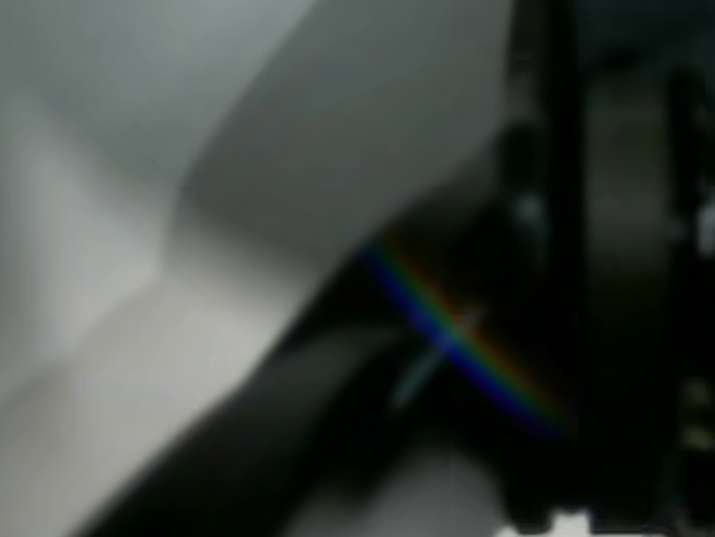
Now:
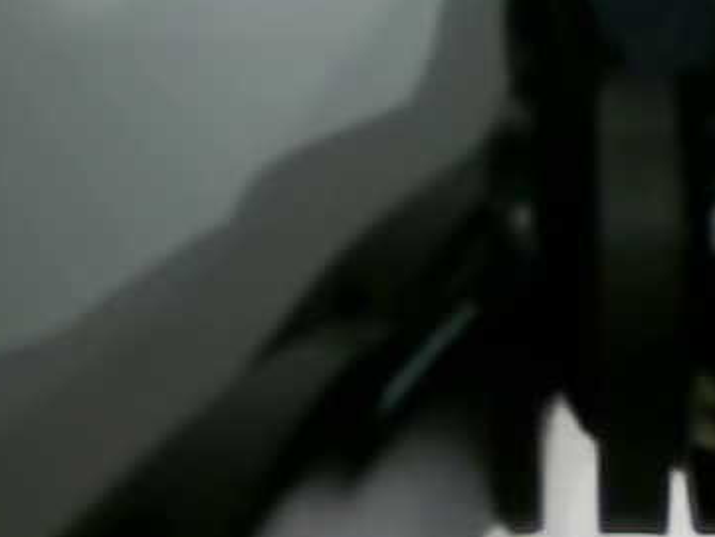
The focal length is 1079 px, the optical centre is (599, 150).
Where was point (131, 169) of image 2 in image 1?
[89, 65]
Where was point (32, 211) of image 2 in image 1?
[30, 93]
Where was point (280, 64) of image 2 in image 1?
out of view
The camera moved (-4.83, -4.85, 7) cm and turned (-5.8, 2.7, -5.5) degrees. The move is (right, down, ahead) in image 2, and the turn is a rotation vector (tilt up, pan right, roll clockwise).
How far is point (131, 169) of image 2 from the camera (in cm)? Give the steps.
Match in image 1: (89, 65)
Lens distortion: small
Without the rotation = (89, 65) rotated by (5.8, -2.7, 5.5) degrees = (33, -103)
Shift in y = -103 − 169 = -272 px
Pixels from centre = -103 − 150 = -253 px
Depth = (focal length × move down − pixels from centre × move ahead) ÷ shift = (1079 × (-4.85) − (-253) × 7) ÷ (-272) = (-5233.15 − (-1771)) ÷ (-272) = -3462.15 ÷ (-272) = 12.7 cm
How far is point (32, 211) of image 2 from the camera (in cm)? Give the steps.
Match in image 1: (30, 93)
Lens distortion: small
Without the rotation = (30, 93) rotated by (5.8, -2.7, 5.5) degrees = (-31, -80)
Shift in y = -80 − 211 = -291 px
Pixels from centre = -80 − 150 = -230 px
Depth = (focal length × move down − pixels from centre × move ahead) ÷ shift = (1079 × (-4.85) − (-230) × 7) ÷ (-291) = (-5233.15 − (-1610)) ÷ (-291) = -3623.15 ÷ (-291) = 12.5 cm
